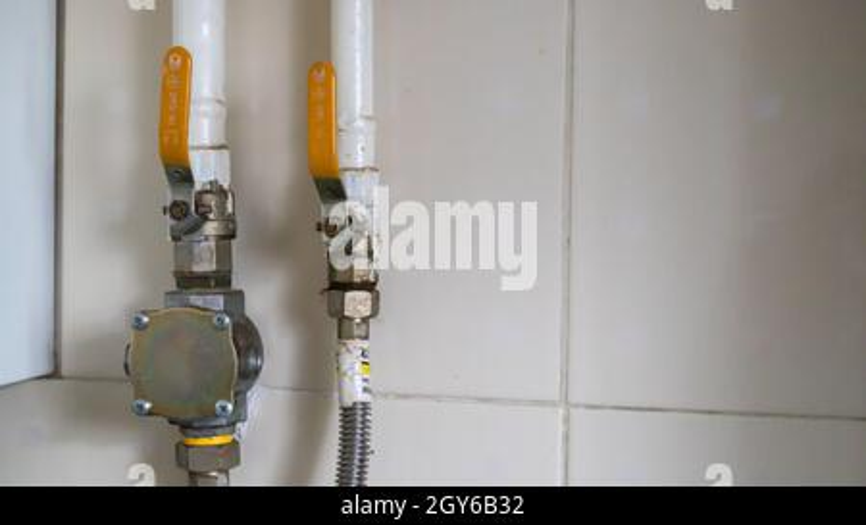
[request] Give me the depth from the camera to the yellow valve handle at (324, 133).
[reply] Roughly 591mm.
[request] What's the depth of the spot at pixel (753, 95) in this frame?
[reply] The camera is 620mm from the spot at pixel (753, 95).
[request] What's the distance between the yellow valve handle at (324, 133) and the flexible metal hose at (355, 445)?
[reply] Roughly 166mm in a straight line.
